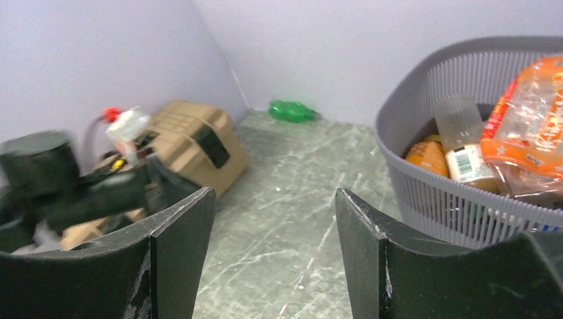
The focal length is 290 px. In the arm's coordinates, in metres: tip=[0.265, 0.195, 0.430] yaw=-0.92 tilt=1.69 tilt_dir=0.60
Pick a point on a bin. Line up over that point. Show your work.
Bin: pixel (464, 215)
Going straight down, the gripper lands: below the picture
Offset right in the picture ≈ 0.128 m
Offset up in the picture ≈ 0.074 m
Picture right, in the arm's axes = (cos(yaw), sin(yaw)) = (cos(-0.92), sin(-0.92)) = (0.606, -0.796)
Picture up, in the arm's axes = (-sin(yaw), cos(yaw)) = (0.796, 0.606)
Move = offset right × picture right + offset up × picture up = 0.128 × (0.606, -0.796) + 0.074 × (0.796, 0.606) = (0.136, -0.057) m
New position = tip + move = (0.265, 0.195) + (0.136, -0.057) = (0.401, 0.138) m
Length of the move = √(0.136² + (-0.057)²) = 0.147 m
Lined up already (within 0.02 m)? 0.147 ≥ 0.02, so no
